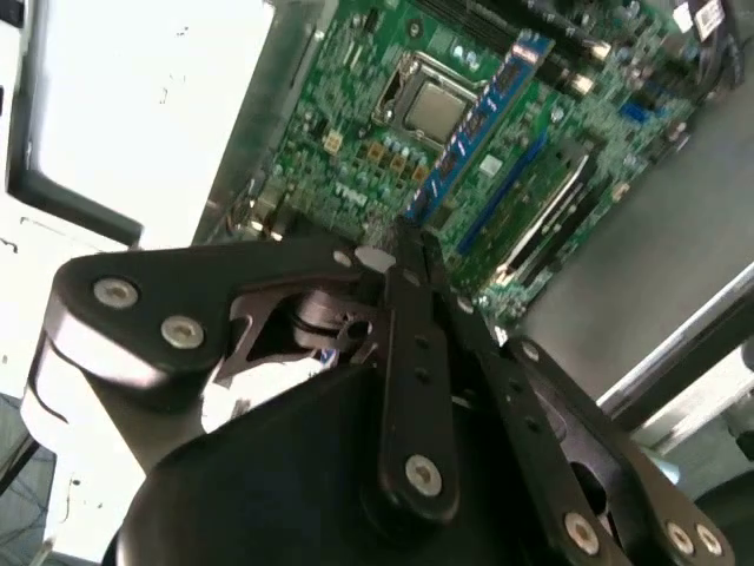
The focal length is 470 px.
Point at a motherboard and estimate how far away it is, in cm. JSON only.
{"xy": [425, 70], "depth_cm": 30.8}
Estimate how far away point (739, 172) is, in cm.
26.7
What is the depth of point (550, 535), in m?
0.065
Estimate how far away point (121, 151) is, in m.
0.202
